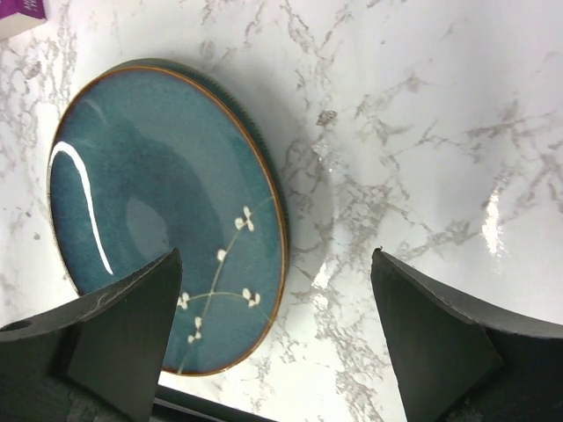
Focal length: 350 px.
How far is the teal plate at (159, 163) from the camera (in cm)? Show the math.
Physical span ≈ 20.8 cm
Edges: (121, 65), (216, 372)
Span in pixels = √((216 − 121)² + (372 − 65)²) = 321 px
Depth = focal length × physical span / span in pixels = 350 × 20.8 / 321 = 22.7 cm
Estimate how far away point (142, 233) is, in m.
0.270
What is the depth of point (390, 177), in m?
0.195
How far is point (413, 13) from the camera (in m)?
0.174
